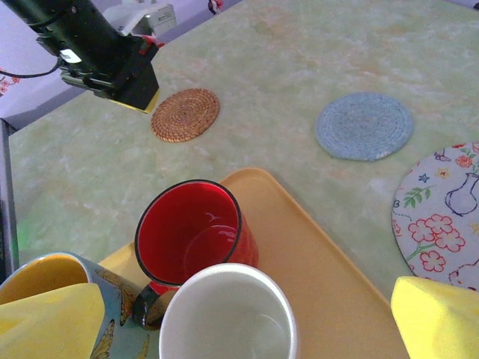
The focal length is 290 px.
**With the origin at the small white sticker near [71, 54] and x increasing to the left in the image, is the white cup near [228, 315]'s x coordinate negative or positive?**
Negative

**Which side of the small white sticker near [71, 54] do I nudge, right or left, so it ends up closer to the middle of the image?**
Left

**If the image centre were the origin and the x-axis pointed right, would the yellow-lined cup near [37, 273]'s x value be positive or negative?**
Negative

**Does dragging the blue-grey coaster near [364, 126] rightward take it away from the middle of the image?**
Yes

